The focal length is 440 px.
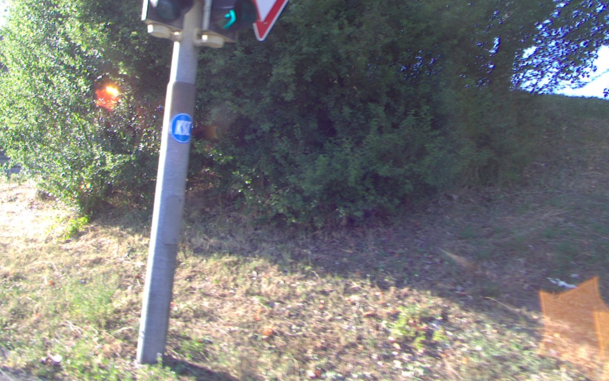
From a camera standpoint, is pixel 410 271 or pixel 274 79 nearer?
pixel 410 271

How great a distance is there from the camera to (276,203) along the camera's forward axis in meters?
5.59

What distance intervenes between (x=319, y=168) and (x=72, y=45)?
430 cm

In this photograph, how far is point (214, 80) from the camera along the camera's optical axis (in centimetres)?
601

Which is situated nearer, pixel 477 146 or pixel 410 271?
pixel 410 271

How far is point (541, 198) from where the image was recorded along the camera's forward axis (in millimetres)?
6292

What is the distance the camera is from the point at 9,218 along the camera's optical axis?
7317 mm

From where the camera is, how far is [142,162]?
6.51m

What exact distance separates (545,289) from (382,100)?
288 centimetres

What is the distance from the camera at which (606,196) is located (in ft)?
20.4

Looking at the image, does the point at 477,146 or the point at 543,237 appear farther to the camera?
the point at 477,146

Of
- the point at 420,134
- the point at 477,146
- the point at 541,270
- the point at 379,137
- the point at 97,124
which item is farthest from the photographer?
the point at 97,124

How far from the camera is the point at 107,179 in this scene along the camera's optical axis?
6.17 meters

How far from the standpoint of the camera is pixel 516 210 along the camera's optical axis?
591 centimetres

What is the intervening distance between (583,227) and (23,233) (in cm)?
743

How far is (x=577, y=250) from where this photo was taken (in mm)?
4590

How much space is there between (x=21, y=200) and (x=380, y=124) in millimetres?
7688

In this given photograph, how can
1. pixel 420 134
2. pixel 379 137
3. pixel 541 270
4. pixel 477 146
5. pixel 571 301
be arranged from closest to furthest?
pixel 571 301 < pixel 541 270 < pixel 379 137 < pixel 420 134 < pixel 477 146

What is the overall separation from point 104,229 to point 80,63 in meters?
2.30

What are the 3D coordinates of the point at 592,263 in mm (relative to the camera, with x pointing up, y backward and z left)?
(-674, -4427, -2741)

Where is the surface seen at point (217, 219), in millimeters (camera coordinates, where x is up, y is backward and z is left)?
(-402, -6276, 1264)

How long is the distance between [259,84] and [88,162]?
3.01 m

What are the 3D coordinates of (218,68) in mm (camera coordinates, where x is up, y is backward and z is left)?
(1421, -5267, 1047)
